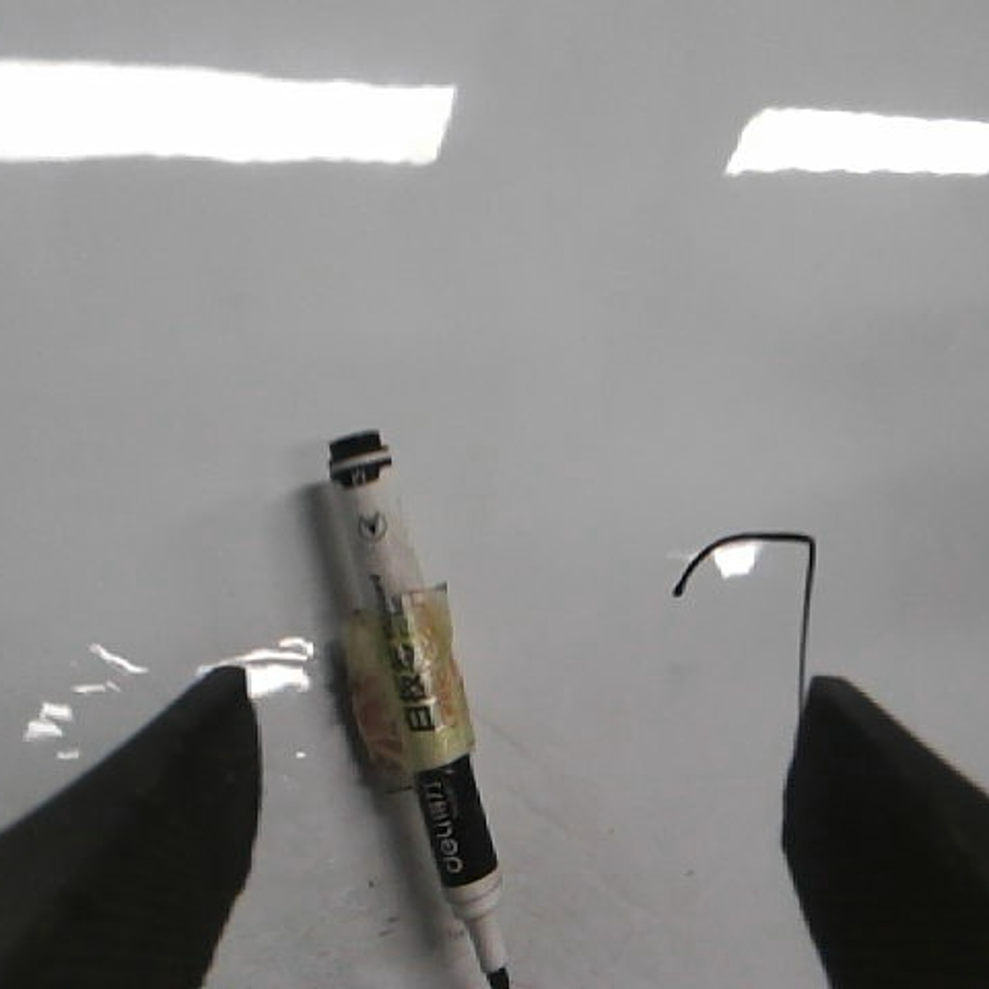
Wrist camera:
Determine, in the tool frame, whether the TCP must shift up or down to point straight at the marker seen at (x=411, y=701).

down

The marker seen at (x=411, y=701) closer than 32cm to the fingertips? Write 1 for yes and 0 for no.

1

